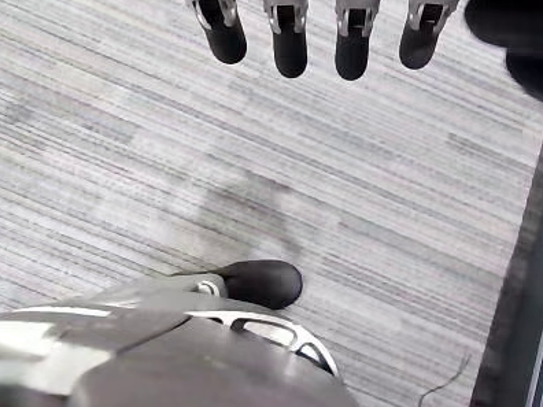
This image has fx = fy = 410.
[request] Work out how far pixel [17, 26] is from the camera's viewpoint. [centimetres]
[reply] 62.4 centimetres.
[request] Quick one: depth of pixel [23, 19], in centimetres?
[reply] 62.5 centimetres.
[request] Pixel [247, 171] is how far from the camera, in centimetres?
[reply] 59.4 centimetres.
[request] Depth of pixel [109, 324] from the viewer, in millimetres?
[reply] 185 millimetres.
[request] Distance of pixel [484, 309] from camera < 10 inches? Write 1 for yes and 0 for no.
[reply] 0
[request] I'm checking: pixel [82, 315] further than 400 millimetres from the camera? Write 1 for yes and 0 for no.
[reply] 0
